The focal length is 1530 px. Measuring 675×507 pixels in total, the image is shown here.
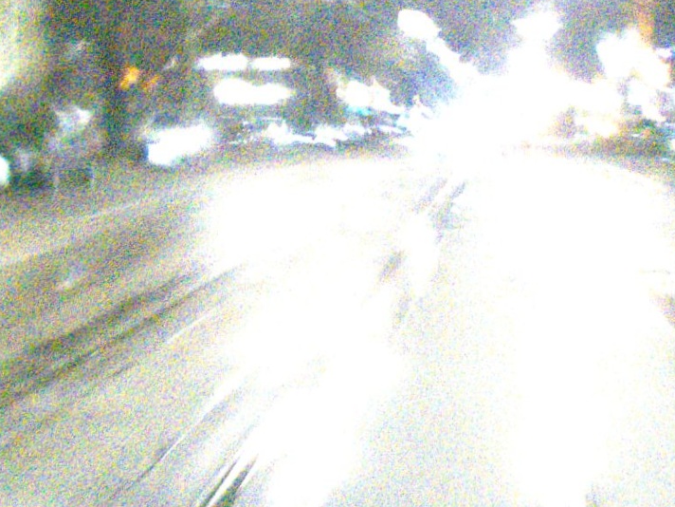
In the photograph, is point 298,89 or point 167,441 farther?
point 298,89

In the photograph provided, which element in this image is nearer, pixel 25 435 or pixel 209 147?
pixel 25 435

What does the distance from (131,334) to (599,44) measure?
2466 inches

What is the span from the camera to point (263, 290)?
13.5 metres

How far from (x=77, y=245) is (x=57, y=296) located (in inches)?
206

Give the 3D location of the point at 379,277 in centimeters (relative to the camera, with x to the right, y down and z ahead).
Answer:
(39, 21, 1427)

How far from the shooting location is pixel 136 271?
14945 millimetres

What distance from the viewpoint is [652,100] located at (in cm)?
6839

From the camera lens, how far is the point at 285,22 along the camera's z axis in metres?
64.4

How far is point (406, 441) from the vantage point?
24.2 feet

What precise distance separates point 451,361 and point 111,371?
205 centimetres

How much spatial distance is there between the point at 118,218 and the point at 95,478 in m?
16.6

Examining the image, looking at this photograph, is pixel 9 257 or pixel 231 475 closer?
pixel 231 475

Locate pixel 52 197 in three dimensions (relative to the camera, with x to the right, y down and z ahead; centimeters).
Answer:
(-518, -102, 2914)

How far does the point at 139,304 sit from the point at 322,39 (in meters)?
67.4

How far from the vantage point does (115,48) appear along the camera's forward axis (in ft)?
118

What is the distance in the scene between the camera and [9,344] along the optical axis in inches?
417

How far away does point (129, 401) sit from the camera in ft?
27.6

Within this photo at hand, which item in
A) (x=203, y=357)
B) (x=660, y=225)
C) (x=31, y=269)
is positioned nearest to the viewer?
(x=203, y=357)

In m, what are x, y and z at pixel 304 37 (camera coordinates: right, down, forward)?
(-1.40, -8.73, 65.47)

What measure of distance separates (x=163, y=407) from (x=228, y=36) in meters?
48.8

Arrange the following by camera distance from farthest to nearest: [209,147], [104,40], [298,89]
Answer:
1. [298,89]
2. [209,147]
3. [104,40]

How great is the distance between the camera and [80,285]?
46.8ft
